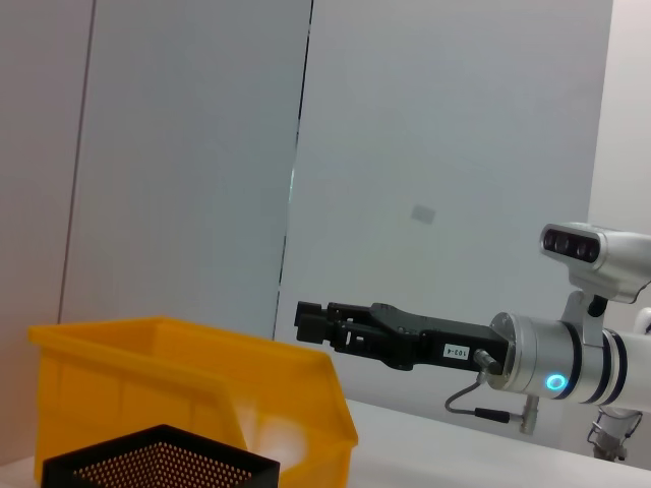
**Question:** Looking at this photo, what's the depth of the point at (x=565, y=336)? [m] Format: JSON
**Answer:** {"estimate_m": 0.483}

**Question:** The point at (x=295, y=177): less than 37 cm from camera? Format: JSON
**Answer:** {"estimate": false}

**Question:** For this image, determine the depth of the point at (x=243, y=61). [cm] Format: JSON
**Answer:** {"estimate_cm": 75.7}

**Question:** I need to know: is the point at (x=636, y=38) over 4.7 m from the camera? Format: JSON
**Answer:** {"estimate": false}

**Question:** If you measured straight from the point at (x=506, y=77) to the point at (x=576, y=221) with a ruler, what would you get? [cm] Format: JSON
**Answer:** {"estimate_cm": 20.7}

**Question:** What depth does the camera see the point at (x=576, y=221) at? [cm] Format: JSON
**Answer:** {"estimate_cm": 78.3}

